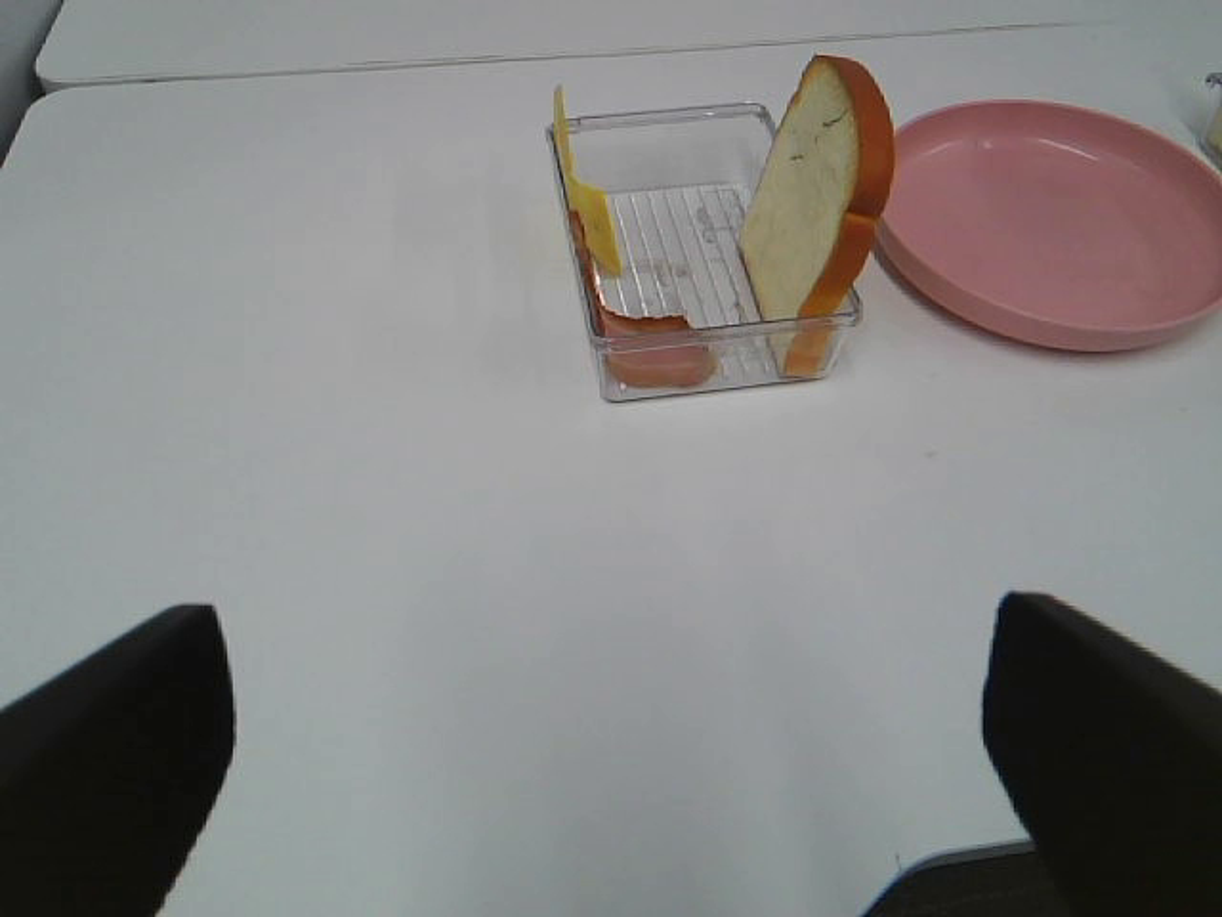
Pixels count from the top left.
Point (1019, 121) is 22 mm above the work surface.
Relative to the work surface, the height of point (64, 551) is 0 mm.
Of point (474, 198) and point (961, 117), point (961, 117) is higher.
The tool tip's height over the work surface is 249 mm.
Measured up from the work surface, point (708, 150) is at 20 mm.
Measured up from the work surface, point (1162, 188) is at 19 mm.
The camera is 362 mm above the work surface.
